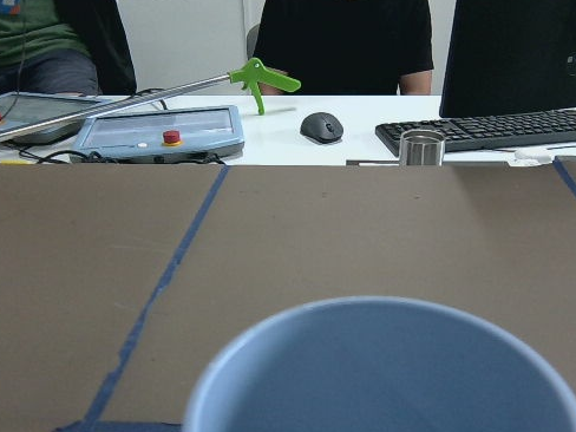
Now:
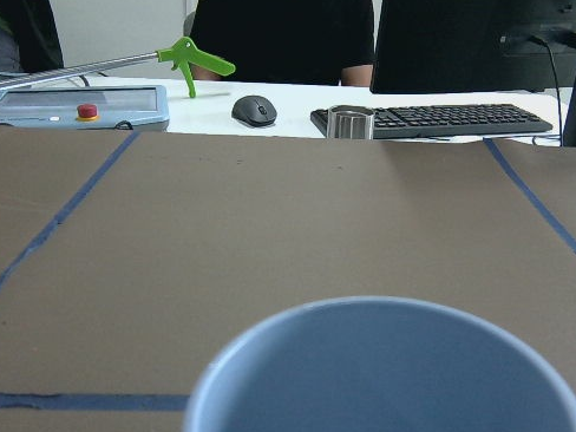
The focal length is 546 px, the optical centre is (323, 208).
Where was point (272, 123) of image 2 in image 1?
[339, 139]
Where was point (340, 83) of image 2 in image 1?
[399, 90]
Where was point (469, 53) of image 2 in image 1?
[536, 76]
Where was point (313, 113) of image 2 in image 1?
[378, 127]
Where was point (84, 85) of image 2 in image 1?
[163, 108]
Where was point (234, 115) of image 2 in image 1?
[302, 132]
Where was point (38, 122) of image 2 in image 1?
[129, 149]
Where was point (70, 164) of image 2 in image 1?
[175, 202]
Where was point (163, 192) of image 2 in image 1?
[261, 229]
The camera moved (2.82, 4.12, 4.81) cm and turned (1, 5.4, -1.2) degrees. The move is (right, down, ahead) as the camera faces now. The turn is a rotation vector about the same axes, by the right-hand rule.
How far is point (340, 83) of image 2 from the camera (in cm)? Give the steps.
In image 1: (399, 90)
Lens distortion: small
With the camera's turn undone = (399, 90) rotated by (-1, -5.4, 1.2) degrees = (349, 102)
Parallax in y = 102 - 83 = 19 px
Pixels from centre = 102 - 208 = -106 px
Depth = (focal length * move down - pixels from centre * move ahead) / parallax = (546 * 4.12 - (-106) * 4.81) / 19 = (2249.52 - (-509.86)) / 19 = 2759.38 / 19 = 145.2 cm
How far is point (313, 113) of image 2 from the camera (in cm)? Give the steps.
In image 1: (378, 127)
Lens distortion: small
With the camera's turn undone = (378, 127) rotated by (-1, -5.4, 1.2) degrees = (328, 138)
Parallax in y = 138 - 113 = 25 px
Pixels from centre = 138 - 208 = -70 px
Depth = (focal length * move down - pixels from centre * move ahead) / parallax = (546 * 4.12 - (-70) * 4.81) / 25 = (2249.52 - (-336.7)) / 25 = 2586.22 / 25 = 103.4 cm
